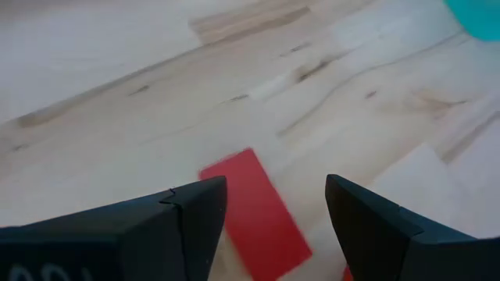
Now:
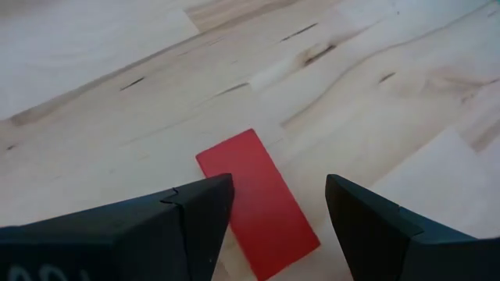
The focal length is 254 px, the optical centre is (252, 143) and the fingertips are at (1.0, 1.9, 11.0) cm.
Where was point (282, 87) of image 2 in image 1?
[278, 100]
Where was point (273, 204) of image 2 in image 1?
[266, 214]
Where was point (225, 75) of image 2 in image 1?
[227, 89]
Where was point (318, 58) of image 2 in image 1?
[312, 74]
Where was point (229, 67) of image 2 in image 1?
[230, 82]
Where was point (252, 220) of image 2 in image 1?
[248, 227]
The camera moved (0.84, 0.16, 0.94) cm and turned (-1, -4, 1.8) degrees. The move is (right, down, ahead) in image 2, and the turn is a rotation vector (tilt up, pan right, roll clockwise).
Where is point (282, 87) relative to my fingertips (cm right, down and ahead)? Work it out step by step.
Match in image 1: (278, 100)
Lens distortion: small
Without the rotation = (278, 100) rotated by (1, 4, -1.8) degrees = (295, 94)
Parallax in x = 295 - 282 = 13 px
Pixels from centre = 295 - 252 = 43 px
Depth = (focal length × move right - pixels from centre × move ahead) / parallax = (254 × 0.84 - 43 × 0.94) / 13 = (213.36 - 40.42) / 13 = 172.94 / 13 = 13.3 cm
Right of the camera = (x - centre x) × depth / focal length = (282 - 252) × 13.3 / 254 = 1.6 cm
Down from the camera = (y - centre y) × depth / focal length = (87 - 143) × 13.3 / 254 = -2.9 cm
From the fingertips = (right, down, depth) - fingertips = (1.6, -2.9, 13.3) - (1.0, 1.9, 11.0) = (0.6, -4.8, 2.3) cm
If I closed now, would that point be between the fingertips? no
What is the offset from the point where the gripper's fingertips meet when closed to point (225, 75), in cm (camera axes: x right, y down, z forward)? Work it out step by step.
Match in image 1: (227, 89)
Lens distortion: small
Without the rotation = (227, 89) rotated by (1, 4, -1.8) degrees = (243, 85)
Parallax in x = 243 - 225 = 18 px
Pixels from centre = 243 - 252 = -9 px
Depth = (focal length × move right - pixels from centre × move ahead) / parallax = (254 × 0.84 - (-9) × 0.94) / 18 = (213.36 - (-8.46)) / 18 = 221.82 / 18 = 12.3 cm
Right of the camera = (x - centre x) × depth / focal length = (225 - 252) × 12.3 / 254 = -1.3 cm
Down from the camera = (y - centre y) × depth / focal length = (75 - 143) × 12.3 / 254 = -3.3 cm
From the fingertips = (right, down, depth) - fingertips = (-1.3, -3.3, 12.3) - (1.0, 1.9, 11.0) = (-2.3, -5.2, 1.3) cm
If I closed now, would that point be between the fingertips? no
